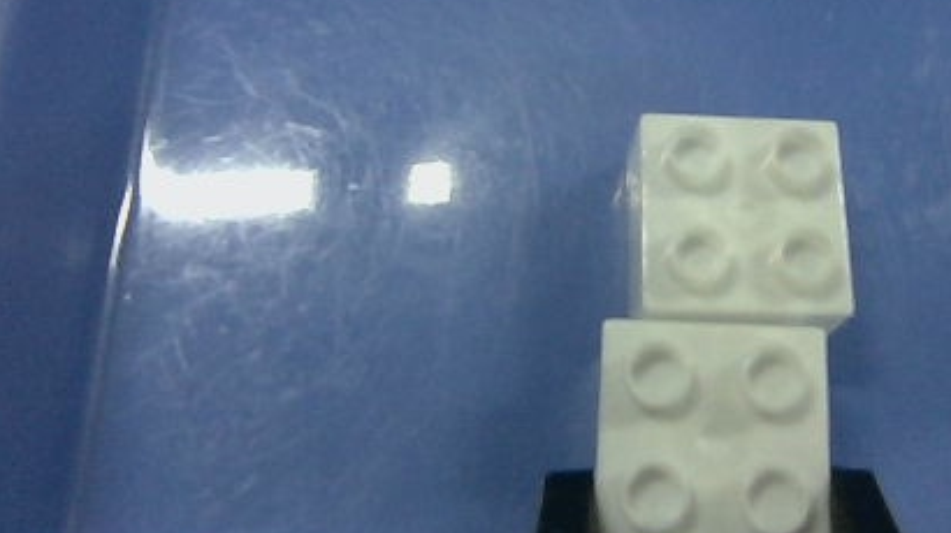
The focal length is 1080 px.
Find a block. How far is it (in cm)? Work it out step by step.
Position in the image: (713, 411)
Opposite edges: (598, 437), (827, 446)
Size in pixels = √((827 − 598)² + (446 − 437)²) = 229 px
Actual size ≈ 3.1 cm
Depth = focal length × actual size ÷ size in pixels = 1080 × 3.1 ÷ 229 = 14.6 cm
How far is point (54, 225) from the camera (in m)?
0.160
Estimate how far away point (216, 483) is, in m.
0.159
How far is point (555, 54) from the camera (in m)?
0.194
